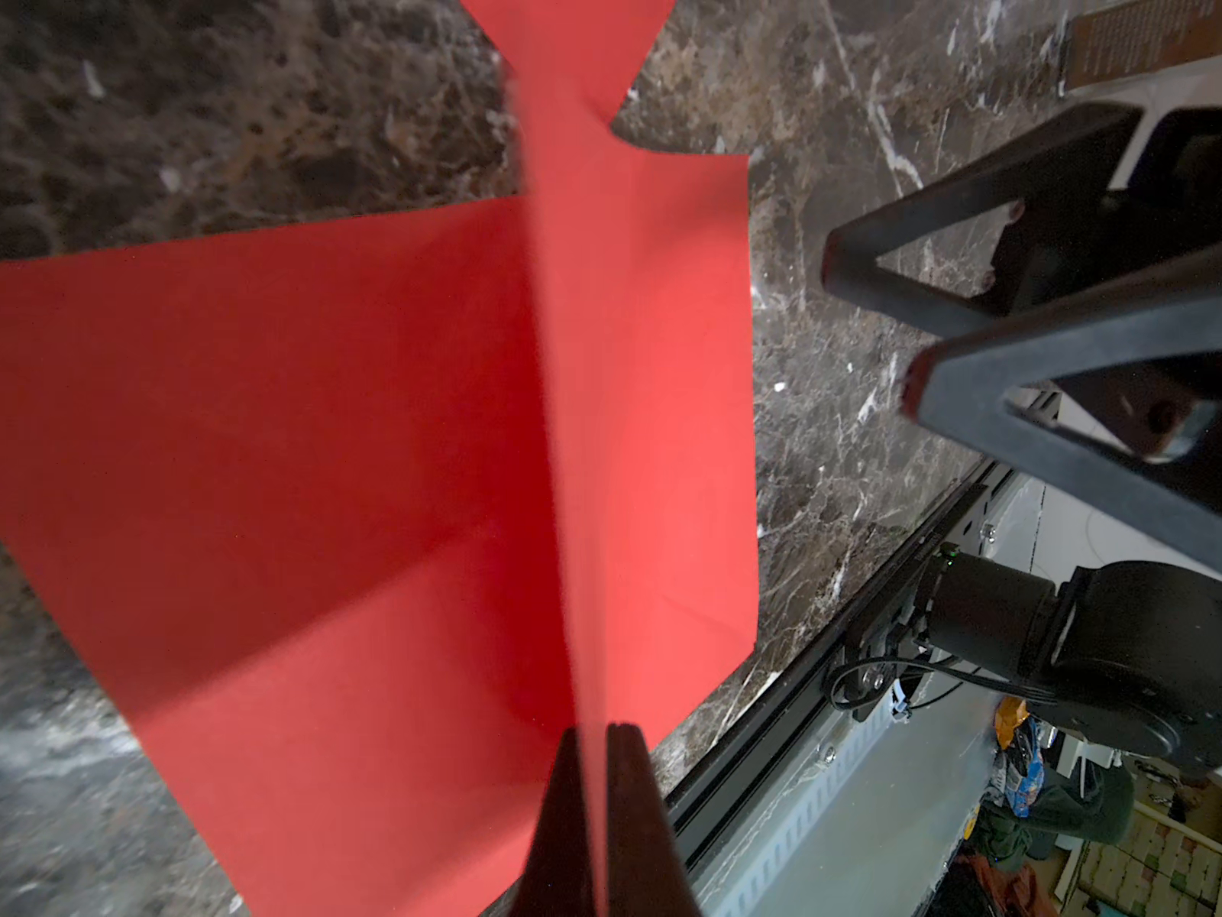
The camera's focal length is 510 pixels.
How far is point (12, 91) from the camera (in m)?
0.074
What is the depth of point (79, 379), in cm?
8.4
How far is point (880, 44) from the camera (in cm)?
20.4
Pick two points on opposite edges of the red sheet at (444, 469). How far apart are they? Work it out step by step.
Real span ≈ 19.1 cm
Opposite edges: (74, 645), (750, 326)
Apparent span = √((750 − 74)² + (645 − 326)²) = 747 px
